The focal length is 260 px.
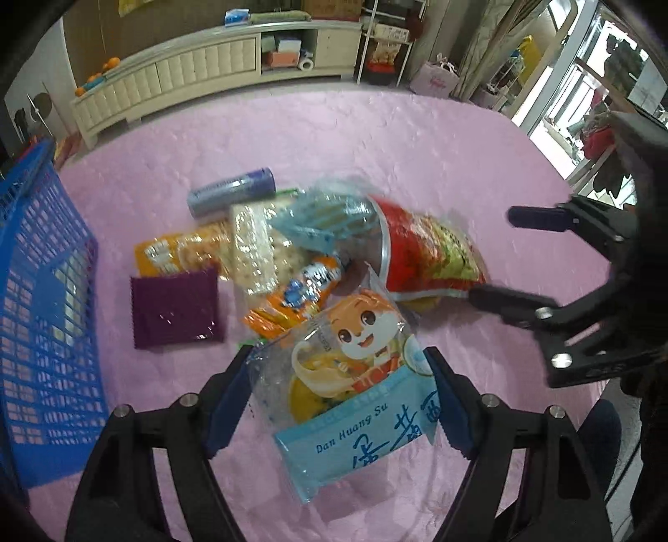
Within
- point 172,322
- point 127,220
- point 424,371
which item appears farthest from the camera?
point 127,220

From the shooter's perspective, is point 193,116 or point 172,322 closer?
point 172,322

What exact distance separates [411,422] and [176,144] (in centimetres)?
32.7

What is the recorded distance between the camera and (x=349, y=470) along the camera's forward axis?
0.238ft

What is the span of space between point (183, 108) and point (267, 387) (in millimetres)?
1500

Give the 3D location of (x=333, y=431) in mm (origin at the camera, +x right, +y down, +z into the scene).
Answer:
(-2, 52, 76)

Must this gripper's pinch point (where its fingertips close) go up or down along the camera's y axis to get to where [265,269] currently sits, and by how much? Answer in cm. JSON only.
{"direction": "up", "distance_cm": 4.1}

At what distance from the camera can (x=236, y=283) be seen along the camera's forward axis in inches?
6.00

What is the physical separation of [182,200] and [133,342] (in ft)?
0.41

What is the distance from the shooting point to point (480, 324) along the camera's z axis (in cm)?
17.5

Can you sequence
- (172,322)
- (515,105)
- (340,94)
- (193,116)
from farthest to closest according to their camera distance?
(515,105) > (340,94) > (193,116) > (172,322)

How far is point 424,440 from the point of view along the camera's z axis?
135mm

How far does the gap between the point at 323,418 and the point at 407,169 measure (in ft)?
0.78

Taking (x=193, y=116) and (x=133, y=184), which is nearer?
(x=133, y=184)

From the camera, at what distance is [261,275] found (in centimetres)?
15.4

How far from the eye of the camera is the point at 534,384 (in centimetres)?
15.9

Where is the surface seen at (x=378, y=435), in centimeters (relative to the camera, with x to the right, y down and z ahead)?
(1.3, 5.1, 7.2)

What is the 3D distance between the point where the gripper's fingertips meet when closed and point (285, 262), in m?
0.06

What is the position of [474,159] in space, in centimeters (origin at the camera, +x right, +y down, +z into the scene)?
(17.7, -15.7, 27.5)

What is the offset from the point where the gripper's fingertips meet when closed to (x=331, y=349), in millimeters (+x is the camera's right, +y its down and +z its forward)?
(-2, -10, -42)

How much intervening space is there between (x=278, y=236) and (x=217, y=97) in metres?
1.40

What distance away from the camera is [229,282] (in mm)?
162

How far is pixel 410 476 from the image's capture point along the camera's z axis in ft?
0.41

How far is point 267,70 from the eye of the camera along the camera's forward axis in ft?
3.33

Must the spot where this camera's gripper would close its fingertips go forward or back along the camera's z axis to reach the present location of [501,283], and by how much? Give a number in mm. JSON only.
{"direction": "forward", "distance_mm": 66}

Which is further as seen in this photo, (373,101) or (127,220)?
(373,101)

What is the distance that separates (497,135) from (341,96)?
278 millimetres
